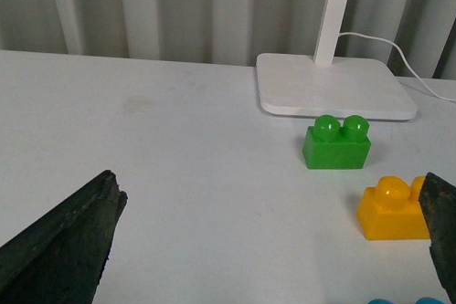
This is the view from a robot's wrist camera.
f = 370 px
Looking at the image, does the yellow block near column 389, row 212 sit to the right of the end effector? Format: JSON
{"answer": true}
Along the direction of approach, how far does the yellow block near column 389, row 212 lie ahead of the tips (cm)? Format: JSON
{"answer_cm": 14.8}
